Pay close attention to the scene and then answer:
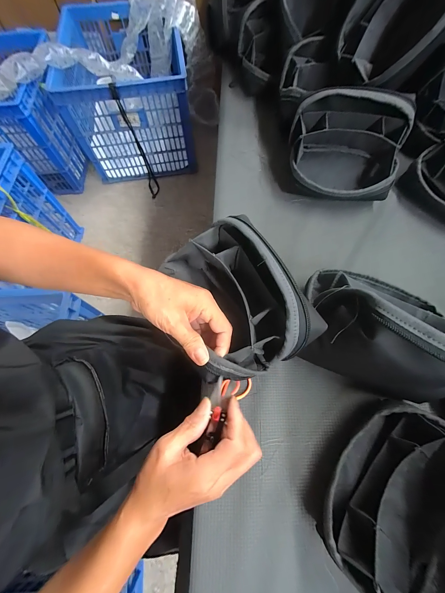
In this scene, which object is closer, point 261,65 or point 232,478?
point 232,478

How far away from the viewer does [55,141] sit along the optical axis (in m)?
1.440

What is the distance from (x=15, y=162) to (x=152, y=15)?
1.361 metres

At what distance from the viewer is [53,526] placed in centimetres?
23.8

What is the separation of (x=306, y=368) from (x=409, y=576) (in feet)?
0.584

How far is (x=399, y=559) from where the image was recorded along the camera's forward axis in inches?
7.36

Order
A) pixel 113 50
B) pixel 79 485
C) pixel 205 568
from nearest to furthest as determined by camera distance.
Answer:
pixel 205 568
pixel 79 485
pixel 113 50

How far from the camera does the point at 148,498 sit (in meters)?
0.184

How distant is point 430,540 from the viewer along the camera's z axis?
0.197 meters

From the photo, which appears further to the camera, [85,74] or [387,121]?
[85,74]

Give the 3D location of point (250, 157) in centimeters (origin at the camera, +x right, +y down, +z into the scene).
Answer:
(5.4, -26.5, 43.7)

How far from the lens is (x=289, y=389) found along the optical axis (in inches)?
11.18

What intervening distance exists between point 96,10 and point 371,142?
2534 millimetres

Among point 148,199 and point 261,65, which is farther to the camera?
point 148,199

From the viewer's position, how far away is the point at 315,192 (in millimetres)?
364

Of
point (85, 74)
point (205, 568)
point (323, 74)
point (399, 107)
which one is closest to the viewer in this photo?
point (205, 568)

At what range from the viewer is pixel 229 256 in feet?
0.831

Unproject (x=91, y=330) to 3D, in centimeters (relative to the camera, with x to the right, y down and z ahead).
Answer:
(-23.4, 6.1, 40.4)

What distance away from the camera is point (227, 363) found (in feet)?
0.711

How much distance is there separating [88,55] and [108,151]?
1.442 ft

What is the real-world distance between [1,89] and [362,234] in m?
1.794

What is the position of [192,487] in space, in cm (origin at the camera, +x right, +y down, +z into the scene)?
(-2.3, 14.9, 17.5)

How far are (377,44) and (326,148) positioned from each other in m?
0.157
